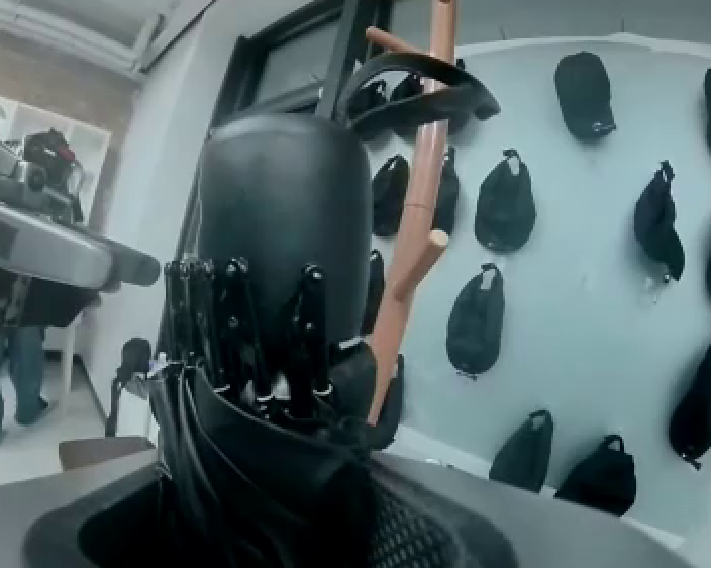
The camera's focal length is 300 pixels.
(1) Quick one: depth of pixel (330, 197)?
Solution: About 3.6 inches.
(2) depth from camera for the folded black umbrella at (265, 508)
Solution: It's about 2.8 inches away.
(3) Distance of pixel (364, 98) from the lens?
Solution: I'd say 41.0 inches.
(4) Looking at this photo, is pixel (73, 51) farther from the camera than the stand at (431, 164)? Write 1 for yes and 0 for no.
Solution: 1
(5) Find the distance between pixel (271, 429) and the camera.
Solution: Depth: 2.9 inches.
(6) pixel (144, 354) or pixel (126, 148) nearer to camera
Solution: Pixel (144, 354) sits closer.
(7) distance from camera to pixel (112, 393)?
Solution: Maybe 47.7 inches.
